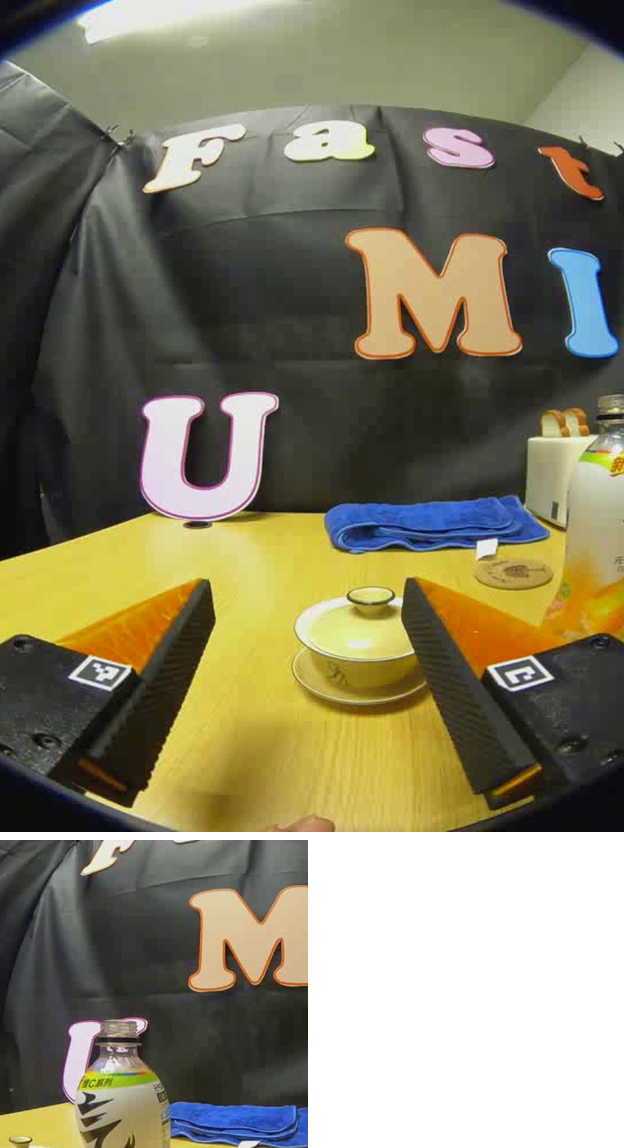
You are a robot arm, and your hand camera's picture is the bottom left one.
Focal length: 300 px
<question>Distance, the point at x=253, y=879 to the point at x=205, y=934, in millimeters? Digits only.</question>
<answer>213</answer>
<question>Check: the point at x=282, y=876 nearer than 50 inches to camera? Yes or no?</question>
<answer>yes</answer>
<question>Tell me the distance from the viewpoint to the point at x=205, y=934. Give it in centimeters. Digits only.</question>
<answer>68</answer>
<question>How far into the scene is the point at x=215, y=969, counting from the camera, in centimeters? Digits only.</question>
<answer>65</answer>
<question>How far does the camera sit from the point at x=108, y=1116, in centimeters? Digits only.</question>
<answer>17</answer>
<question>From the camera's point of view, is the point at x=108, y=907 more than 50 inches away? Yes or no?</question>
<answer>no</answer>
